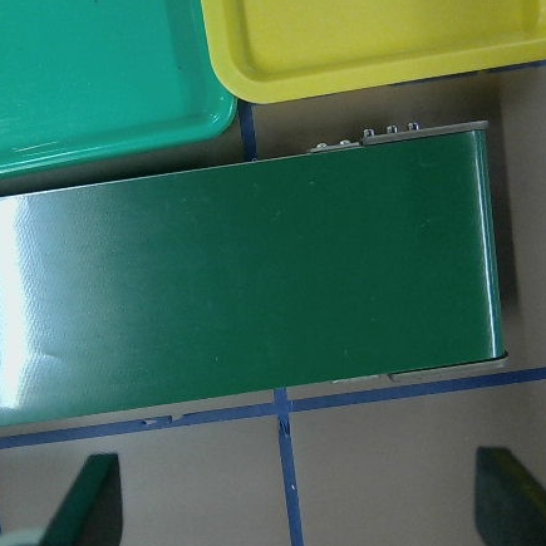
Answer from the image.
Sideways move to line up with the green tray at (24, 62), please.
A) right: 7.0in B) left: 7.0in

B

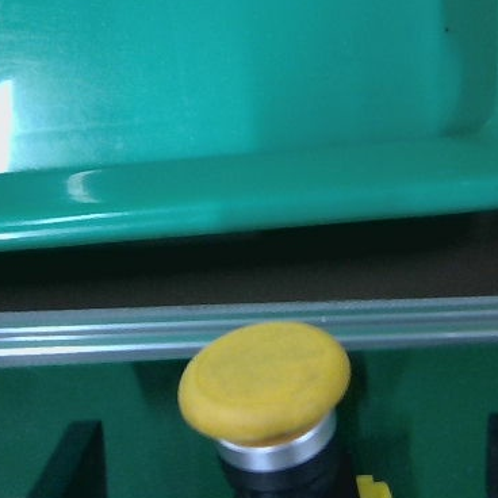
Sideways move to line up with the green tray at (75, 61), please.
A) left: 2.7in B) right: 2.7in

A

